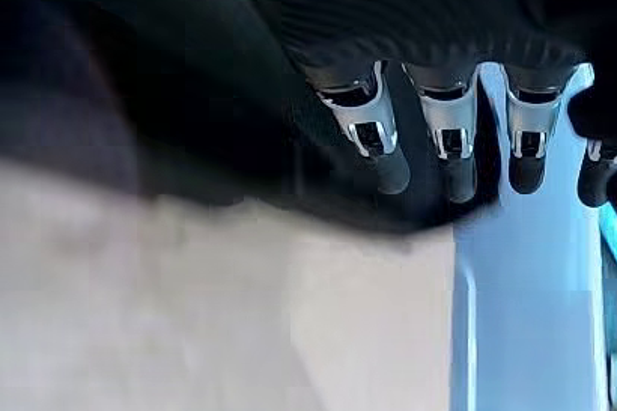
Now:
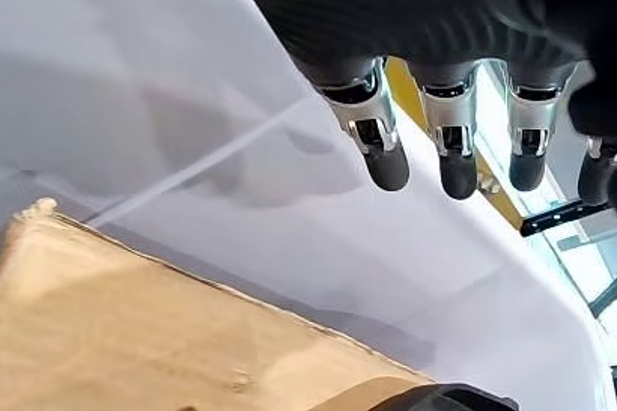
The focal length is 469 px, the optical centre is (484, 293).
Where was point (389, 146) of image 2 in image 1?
on the gripper
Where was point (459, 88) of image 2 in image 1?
on the gripper
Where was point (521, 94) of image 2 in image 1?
on the gripper
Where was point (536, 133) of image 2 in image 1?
on the gripper
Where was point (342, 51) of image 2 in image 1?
on the gripper
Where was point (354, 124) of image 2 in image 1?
on the gripper
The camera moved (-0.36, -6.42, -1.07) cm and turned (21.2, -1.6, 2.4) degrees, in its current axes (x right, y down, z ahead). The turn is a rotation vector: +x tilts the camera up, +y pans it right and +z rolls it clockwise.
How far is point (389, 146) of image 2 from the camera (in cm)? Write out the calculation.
Match in image 1: it moves with the camera, so can't triangulate
Depth by eye ~ 15.2 cm
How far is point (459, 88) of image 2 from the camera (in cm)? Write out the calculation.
Match in image 1: it moves with the camera, so can't triangulate
Depth by eye ~ 13.9 cm
